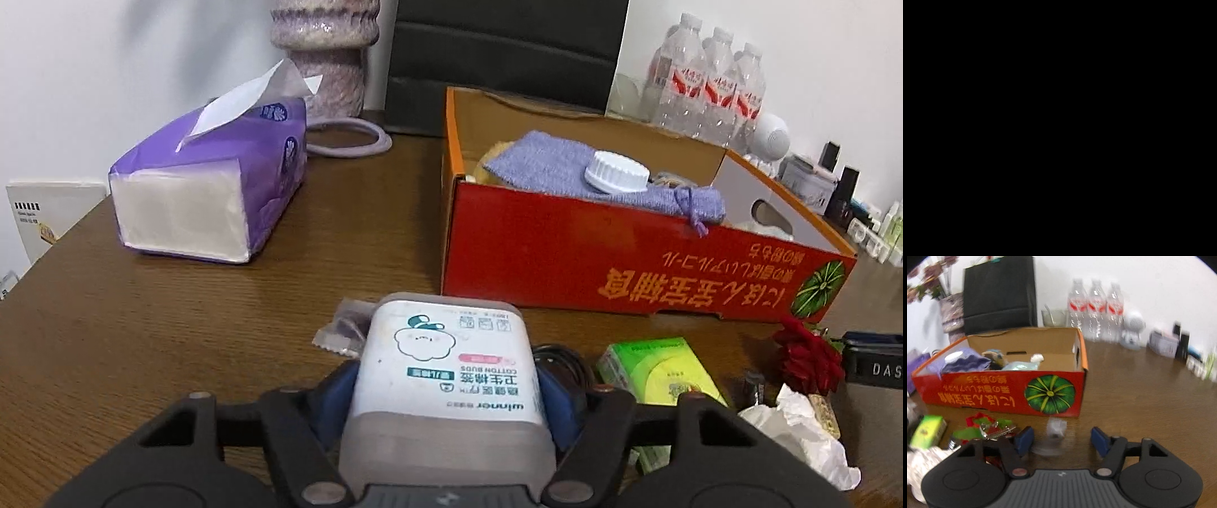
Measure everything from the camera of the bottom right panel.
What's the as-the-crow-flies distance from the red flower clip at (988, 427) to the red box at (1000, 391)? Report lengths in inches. 2.1in
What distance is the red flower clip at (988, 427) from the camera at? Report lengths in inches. 5.1in
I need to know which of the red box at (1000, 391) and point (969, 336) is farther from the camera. Point (969, 336)
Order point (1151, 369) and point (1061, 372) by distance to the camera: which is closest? Point (1061, 372)
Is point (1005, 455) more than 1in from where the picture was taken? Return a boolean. True
